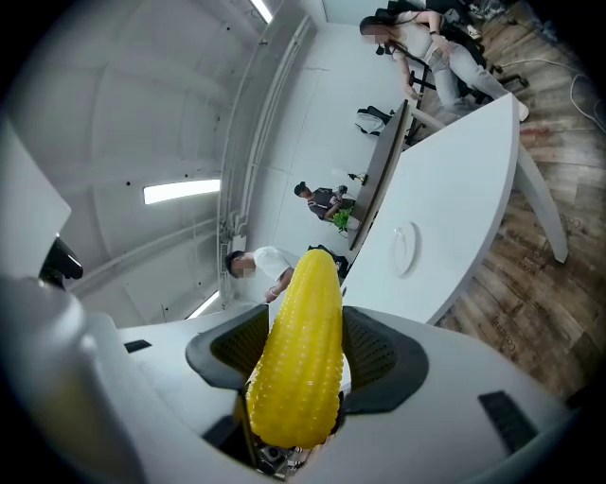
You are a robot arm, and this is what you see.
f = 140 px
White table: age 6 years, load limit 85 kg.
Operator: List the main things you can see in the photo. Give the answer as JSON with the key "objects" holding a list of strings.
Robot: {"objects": ["yellow ear of corn", "gripper", "white table", "white round object on the table", "dark table", "people", "office chair", "backpack", "ceiling lights", "wood-look floor"]}
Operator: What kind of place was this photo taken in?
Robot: It is an indoor room with white walls, tables and a wood-look floor.
Operator: From where this photo was taken, how far away is the plate near column 404, row 248? Round it.
Robot: 34 centimeters
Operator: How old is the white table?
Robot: The white table is 6 years old.
Operator: Judging from the image, how far is pixel column 280, row 206 from the plate near column 404, row 248? Round it.
Robot: 335 centimeters
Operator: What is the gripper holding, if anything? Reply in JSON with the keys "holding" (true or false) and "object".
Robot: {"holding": true, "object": "yellow ear of corn"}
Operator: What is the Euclidean distance between pixel column 381, row 294 and pixel column 406, row 294? Round it.
Robot: 12 centimeters
Operator: Could you tell me how far apart pixel column 248, row 244 and pixel column 214, row 141 really are? Round it.
Robot: 291 centimeters
